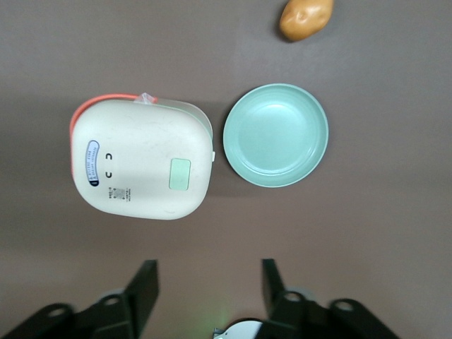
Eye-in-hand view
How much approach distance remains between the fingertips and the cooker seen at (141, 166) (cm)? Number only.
20.9
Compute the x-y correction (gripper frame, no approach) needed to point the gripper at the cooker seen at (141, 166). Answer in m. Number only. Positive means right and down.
[-0.107, -0.032]
